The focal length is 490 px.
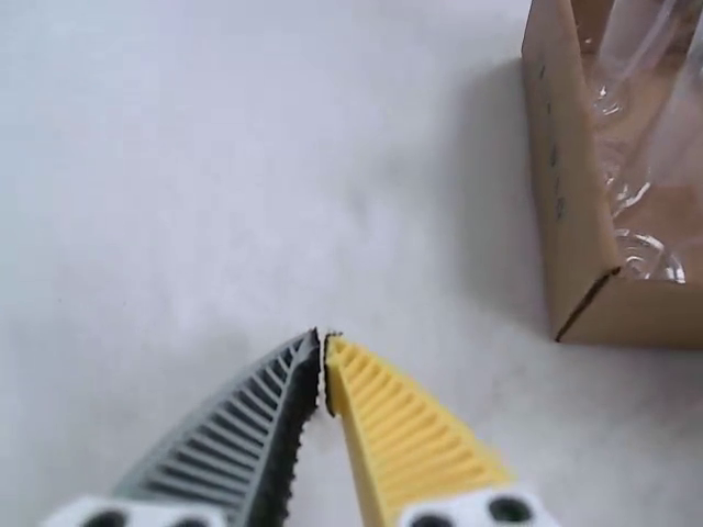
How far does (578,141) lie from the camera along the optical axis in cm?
15.5

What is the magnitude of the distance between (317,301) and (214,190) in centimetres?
7.7

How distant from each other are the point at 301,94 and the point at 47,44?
0.563ft

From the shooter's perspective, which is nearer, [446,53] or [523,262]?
[523,262]

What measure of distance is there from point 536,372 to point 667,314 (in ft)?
0.146

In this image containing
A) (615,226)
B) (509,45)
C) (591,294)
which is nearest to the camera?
(591,294)

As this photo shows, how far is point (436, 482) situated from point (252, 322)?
12.0 centimetres

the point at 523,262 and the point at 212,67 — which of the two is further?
the point at 212,67

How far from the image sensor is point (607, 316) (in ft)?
0.492

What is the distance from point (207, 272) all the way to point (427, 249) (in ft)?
0.300

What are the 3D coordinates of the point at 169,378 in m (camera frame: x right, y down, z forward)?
(-0.068, 0.042, 0.183)

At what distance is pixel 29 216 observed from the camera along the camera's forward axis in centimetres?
23.1

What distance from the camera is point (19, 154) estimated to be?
253mm

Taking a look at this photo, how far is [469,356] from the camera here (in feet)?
0.579

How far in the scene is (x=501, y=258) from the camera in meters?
0.195

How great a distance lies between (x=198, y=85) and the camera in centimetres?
26.7

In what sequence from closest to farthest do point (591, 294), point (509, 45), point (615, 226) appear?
point (591, 294), point (615, 226), point (509, 45)

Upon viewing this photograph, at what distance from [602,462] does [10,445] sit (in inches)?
7.91

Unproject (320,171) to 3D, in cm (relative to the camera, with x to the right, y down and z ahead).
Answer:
(-1.5, -4.3, 22.7)

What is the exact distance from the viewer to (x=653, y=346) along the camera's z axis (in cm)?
16.8

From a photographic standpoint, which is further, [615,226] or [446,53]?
[446,53]

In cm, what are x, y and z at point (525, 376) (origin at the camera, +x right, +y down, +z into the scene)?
(5.9, 3.8, 17.1)

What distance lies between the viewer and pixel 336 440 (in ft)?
0.542
